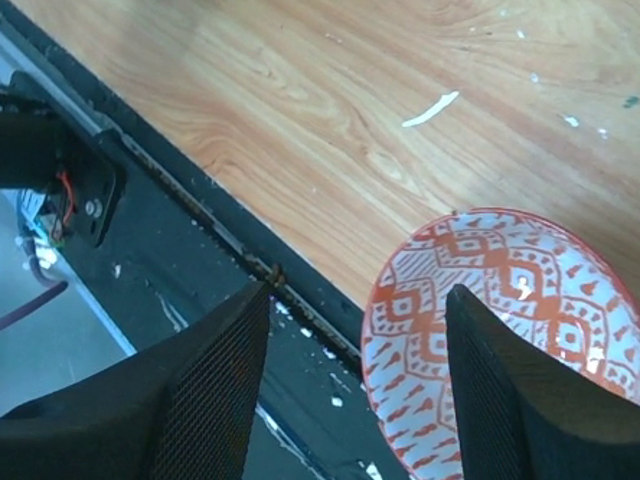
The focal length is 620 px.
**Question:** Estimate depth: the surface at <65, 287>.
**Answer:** I'd say 54.3 centimetres.

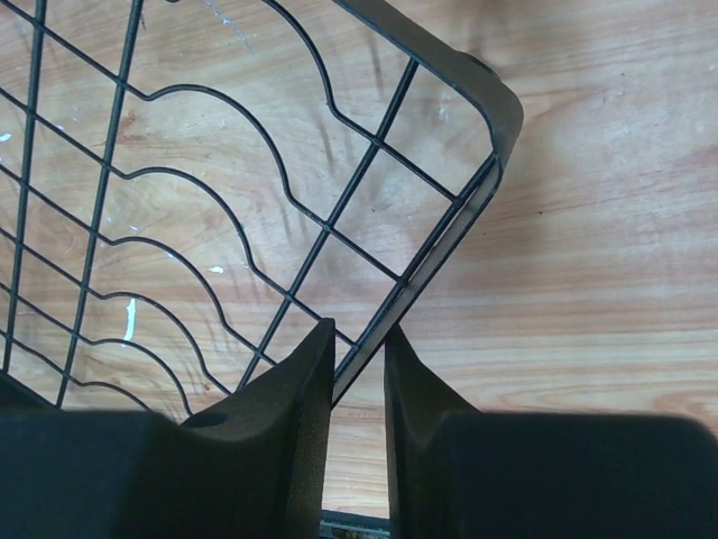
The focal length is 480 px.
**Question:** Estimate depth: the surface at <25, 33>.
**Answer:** I'd say 20.9 centimetres.

